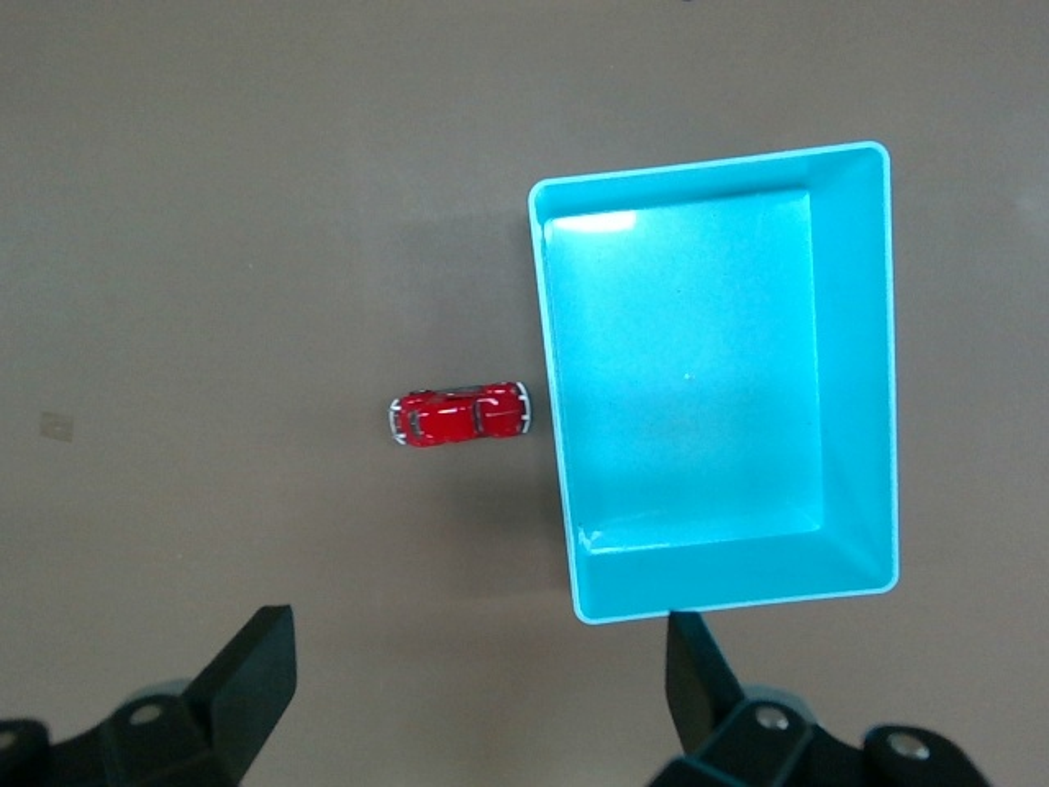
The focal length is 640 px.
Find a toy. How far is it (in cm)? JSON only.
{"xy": [461, 412], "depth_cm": 50.5}
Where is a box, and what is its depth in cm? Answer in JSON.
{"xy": [687, 377], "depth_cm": 53.7}
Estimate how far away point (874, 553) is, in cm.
47.9
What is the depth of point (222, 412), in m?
0.545
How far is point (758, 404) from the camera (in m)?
0.540
